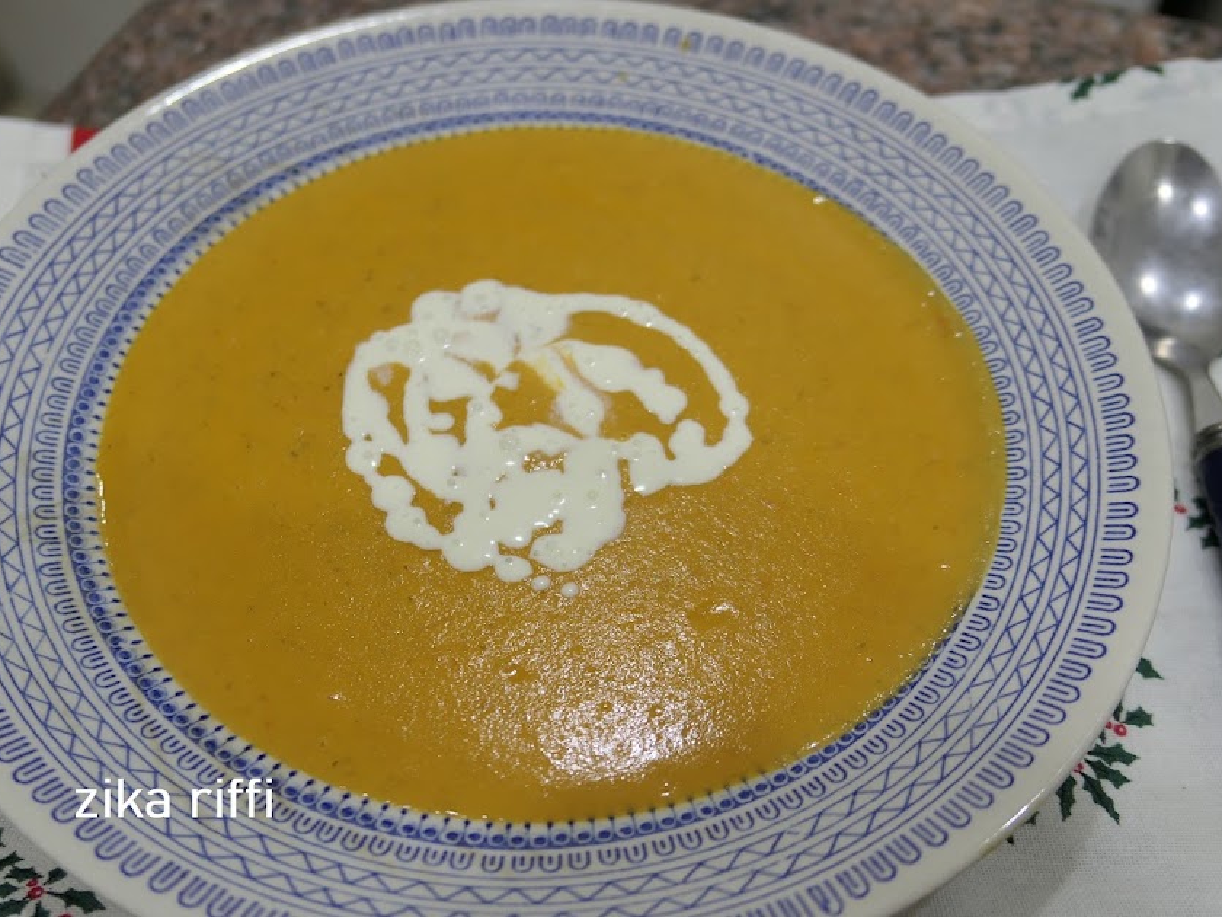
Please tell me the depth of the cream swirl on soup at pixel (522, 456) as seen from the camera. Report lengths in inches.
11.3 inches
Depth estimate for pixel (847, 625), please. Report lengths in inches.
10.4 inches
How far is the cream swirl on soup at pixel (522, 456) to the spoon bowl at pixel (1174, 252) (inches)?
5.5 inches
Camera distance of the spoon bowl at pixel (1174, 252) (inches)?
12.3 inches
